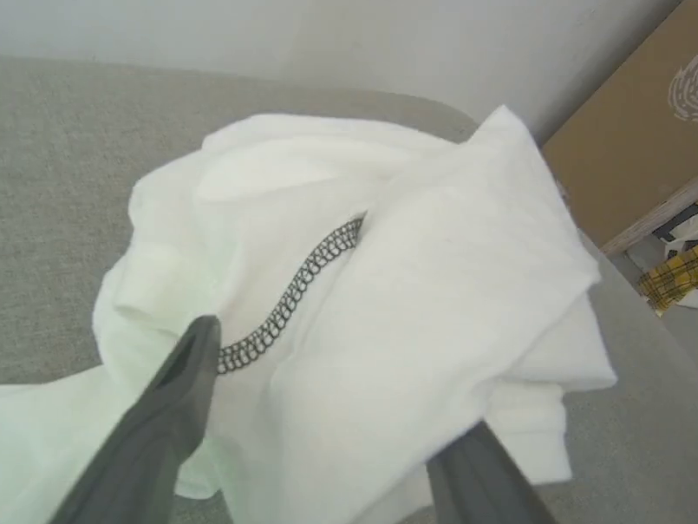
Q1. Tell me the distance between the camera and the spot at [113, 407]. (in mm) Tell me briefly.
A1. Roughly 145 millimeters from the viewpoint.

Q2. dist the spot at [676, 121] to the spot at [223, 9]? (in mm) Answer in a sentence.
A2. I'd say 830 millimeters.

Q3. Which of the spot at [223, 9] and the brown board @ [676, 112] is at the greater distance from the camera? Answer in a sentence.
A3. The brown board @ [676, 112] is farther.

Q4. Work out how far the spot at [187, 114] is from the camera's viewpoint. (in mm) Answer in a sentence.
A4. The camera is 278 millimeters from the spot at [187, 114].

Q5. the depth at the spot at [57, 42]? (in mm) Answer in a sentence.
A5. I'd estimate 377 millimeters.

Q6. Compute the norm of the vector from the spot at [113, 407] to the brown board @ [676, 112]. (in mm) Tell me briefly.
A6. About 1007 millimeters apart.

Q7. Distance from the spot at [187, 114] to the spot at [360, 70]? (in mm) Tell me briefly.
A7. ~368 millimeters

